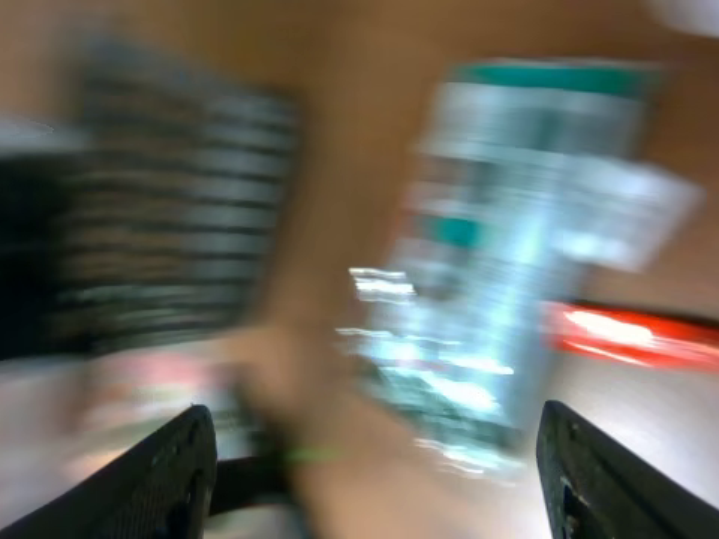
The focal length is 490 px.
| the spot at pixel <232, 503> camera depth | 605 mm. |
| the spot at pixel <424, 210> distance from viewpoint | 498 mm. |
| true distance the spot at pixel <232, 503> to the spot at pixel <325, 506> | 117 mm. |
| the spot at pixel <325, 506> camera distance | 593 mm. |
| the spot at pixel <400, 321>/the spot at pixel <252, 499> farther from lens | The spot at pixel <252, 499>. |
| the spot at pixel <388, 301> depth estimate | 531 mm. |
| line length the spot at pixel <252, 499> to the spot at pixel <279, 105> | 499 mm. |
